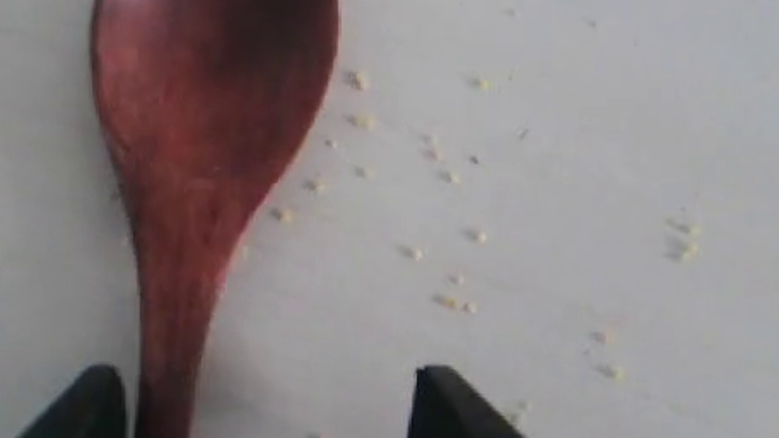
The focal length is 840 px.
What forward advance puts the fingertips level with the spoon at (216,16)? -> 0.033m
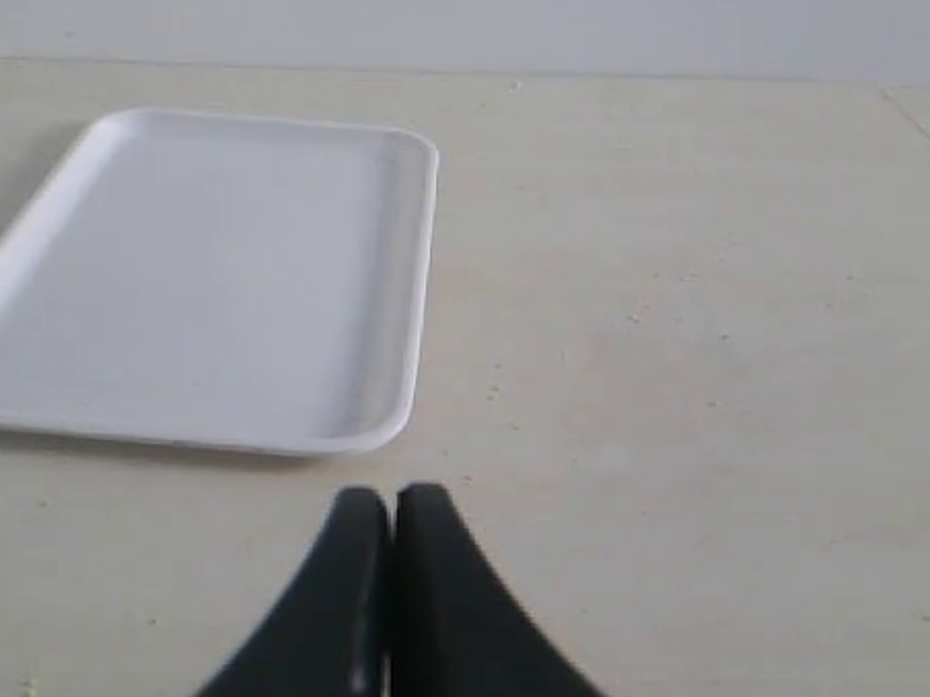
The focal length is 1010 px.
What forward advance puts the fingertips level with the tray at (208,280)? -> 0.338m
